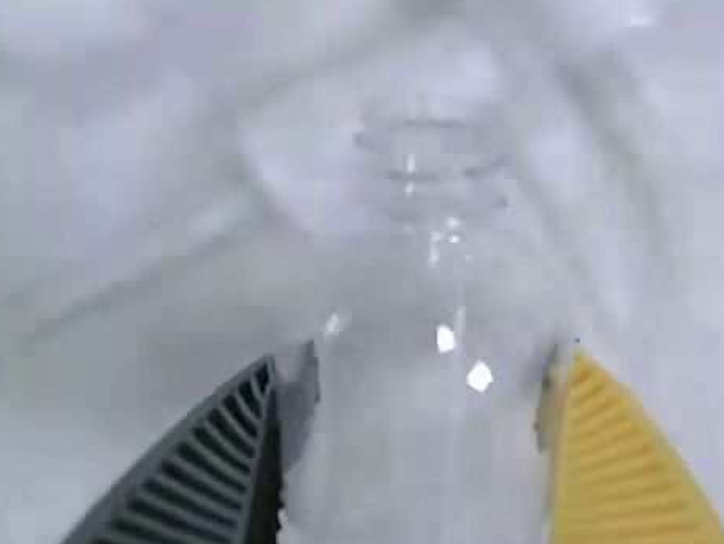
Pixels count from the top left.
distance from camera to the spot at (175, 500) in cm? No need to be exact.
It's about 10cm away.
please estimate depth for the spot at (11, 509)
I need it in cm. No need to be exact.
Maybe 18cm.
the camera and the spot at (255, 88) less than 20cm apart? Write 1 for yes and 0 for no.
1
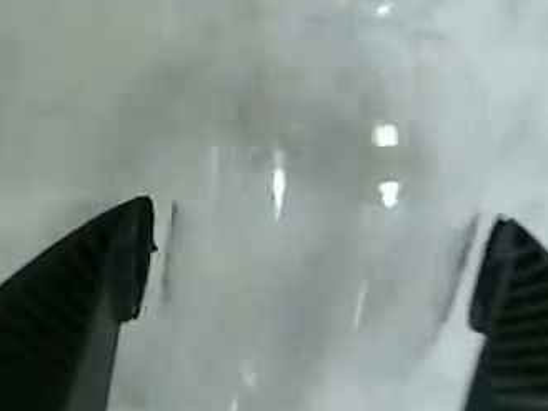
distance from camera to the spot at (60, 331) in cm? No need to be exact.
It's about 10cm away.
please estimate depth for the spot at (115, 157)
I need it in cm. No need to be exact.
Maybe 13cm.
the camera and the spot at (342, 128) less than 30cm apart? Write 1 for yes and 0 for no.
1
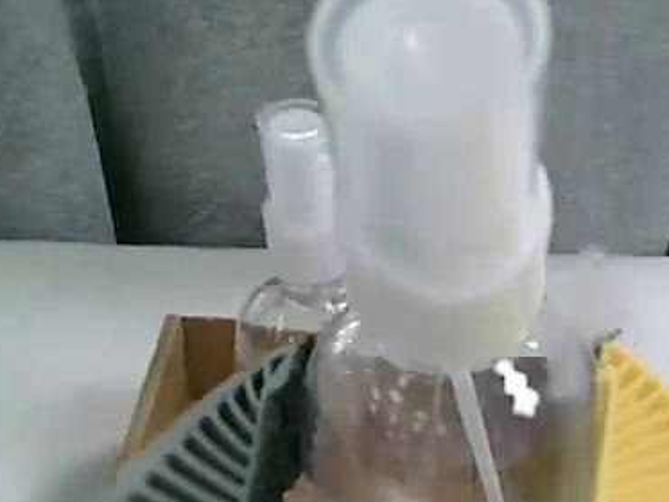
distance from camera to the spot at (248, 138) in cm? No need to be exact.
It's about 42cm away.
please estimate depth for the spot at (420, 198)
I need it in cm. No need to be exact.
Maybe 9cm.
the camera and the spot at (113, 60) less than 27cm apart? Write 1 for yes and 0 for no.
0
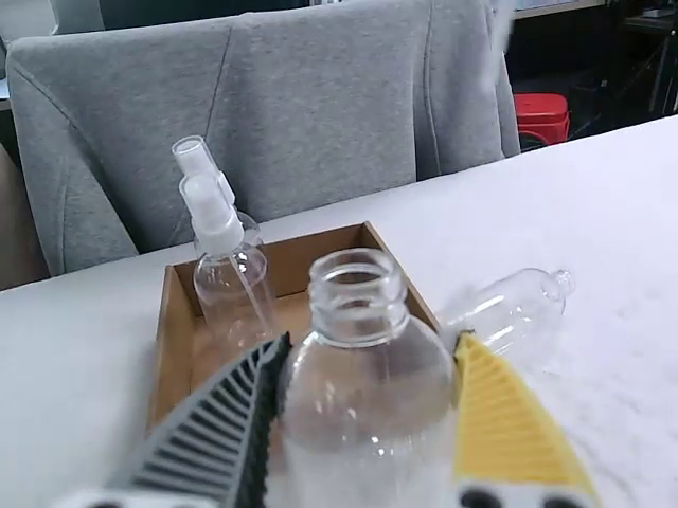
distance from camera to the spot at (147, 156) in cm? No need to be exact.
It's about 46cm away.
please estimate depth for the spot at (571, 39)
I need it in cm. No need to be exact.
Maybe 174cm.
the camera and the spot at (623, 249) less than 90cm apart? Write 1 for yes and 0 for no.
1
